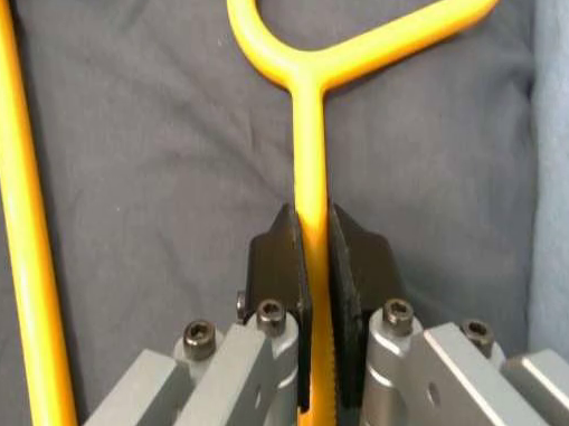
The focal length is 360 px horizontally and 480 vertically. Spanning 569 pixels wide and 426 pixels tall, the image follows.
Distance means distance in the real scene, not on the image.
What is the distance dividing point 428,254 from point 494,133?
2.04 inches

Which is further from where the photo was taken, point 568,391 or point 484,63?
point 484,63

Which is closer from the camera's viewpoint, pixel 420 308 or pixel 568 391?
pixel 568 391

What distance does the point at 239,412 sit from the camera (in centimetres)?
6.5

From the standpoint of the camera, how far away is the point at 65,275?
5.87 inches

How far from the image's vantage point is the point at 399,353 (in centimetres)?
8.4

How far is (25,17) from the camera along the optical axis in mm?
163

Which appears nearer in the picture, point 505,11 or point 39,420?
point 39,420

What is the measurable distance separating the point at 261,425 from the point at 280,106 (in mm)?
109

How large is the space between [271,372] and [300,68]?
100 mm

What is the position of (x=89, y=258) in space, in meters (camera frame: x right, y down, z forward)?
(-0.082, 0.015, 0.150)

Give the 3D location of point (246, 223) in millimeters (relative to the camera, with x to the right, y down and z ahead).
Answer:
(-16, 3, 156)

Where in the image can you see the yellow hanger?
(309, 131)

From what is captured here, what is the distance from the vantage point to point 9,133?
0.496 ft

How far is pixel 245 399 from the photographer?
0.067 metres

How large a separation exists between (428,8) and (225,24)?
8.9 cm

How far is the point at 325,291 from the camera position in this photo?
126 millimetres

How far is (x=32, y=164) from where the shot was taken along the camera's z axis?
0.153 meters
